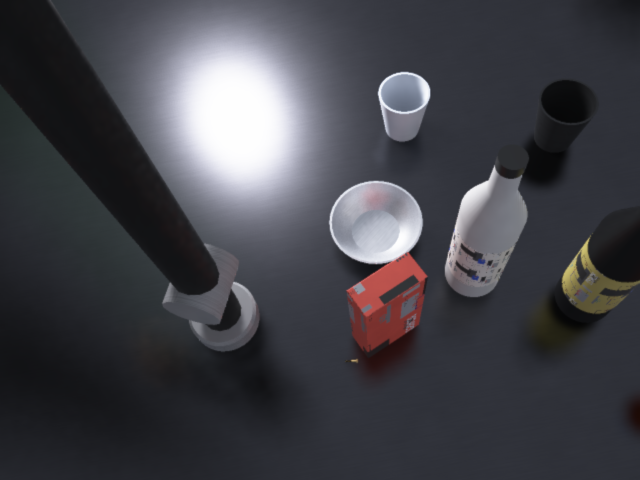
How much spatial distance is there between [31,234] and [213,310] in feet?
1.39

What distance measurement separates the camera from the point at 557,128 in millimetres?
886

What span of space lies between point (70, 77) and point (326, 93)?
68.4cm

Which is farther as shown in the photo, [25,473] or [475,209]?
[25,473]

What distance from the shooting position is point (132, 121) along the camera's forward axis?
3.445ft

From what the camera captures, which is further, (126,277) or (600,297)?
(126,277)

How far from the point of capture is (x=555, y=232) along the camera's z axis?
2.945 ft

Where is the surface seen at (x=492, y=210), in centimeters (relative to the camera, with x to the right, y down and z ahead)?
(18.8, -3.2, 67.3)

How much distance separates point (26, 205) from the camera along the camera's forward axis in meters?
1.00

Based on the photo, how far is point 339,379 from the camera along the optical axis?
0.83 metres

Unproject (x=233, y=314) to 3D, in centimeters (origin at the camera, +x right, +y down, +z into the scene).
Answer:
(-11.5, 9.9, 81.9)

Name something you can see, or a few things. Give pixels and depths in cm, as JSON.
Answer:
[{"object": "cup", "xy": [566, 109], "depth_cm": 94.5}, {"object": "bowl", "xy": [375, 222], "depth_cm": 92.5}]

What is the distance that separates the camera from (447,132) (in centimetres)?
98.7

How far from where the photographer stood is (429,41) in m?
1.07

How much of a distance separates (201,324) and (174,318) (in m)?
0.07

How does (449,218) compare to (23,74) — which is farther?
(449,218)

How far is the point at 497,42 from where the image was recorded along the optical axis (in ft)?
3.46

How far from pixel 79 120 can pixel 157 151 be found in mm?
612
